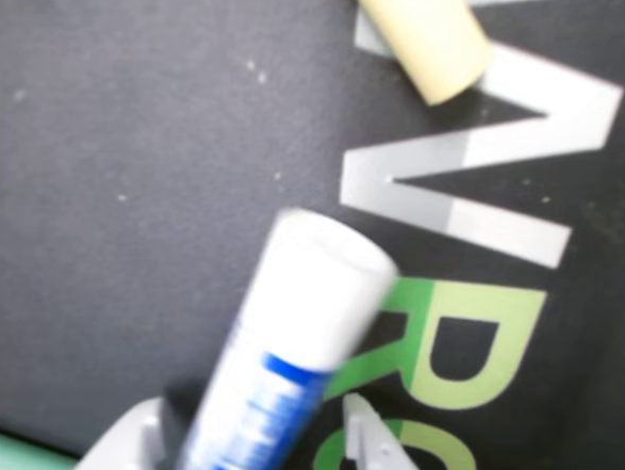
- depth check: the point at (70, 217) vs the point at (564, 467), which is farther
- the point at (564, 467)
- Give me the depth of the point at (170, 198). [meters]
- 0.062 m
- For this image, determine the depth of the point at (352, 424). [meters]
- 0.074 m
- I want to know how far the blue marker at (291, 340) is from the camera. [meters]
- 0.056 m
